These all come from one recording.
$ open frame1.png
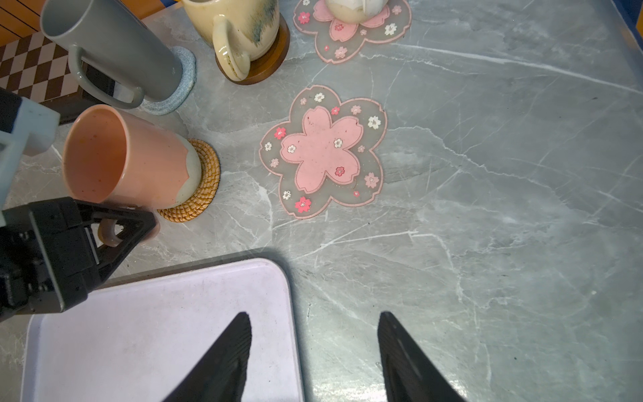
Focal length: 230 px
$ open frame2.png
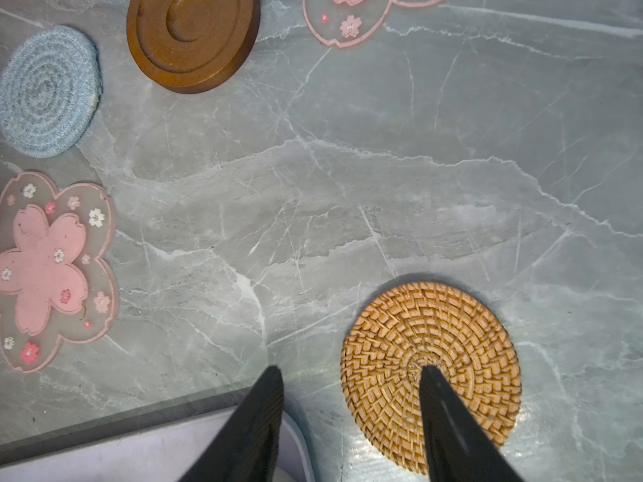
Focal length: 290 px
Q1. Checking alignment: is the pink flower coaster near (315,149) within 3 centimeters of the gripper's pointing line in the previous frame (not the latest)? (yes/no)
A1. yes

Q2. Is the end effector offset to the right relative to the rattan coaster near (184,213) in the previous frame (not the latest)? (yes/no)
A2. yes

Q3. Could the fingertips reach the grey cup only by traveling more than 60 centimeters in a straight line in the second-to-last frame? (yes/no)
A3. no

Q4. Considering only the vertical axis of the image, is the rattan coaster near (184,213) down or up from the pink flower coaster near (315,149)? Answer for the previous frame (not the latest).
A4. down

